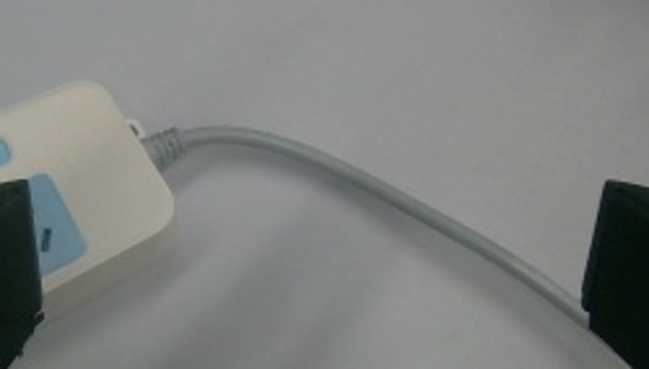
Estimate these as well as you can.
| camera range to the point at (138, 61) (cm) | 24.9 |
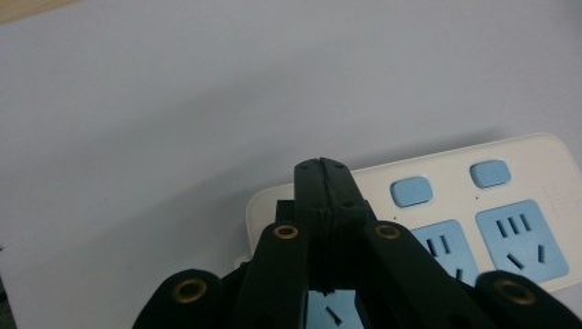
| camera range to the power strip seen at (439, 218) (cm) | 13.1 |
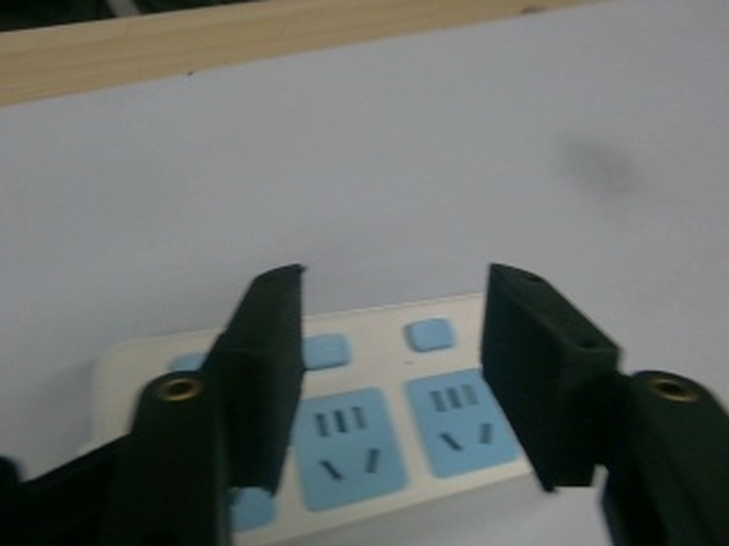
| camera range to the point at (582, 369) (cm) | 7.2 |
